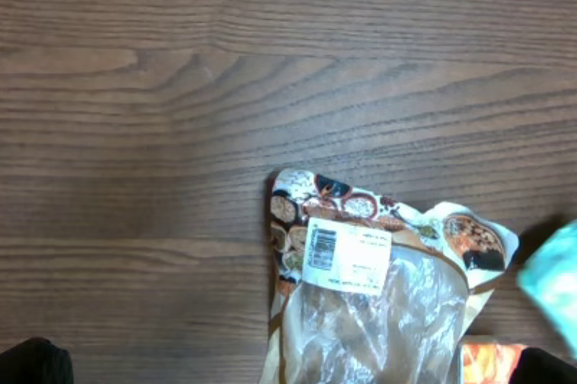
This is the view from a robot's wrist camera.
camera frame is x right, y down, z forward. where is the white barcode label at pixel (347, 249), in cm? (3.5, 2.7, 27.0)
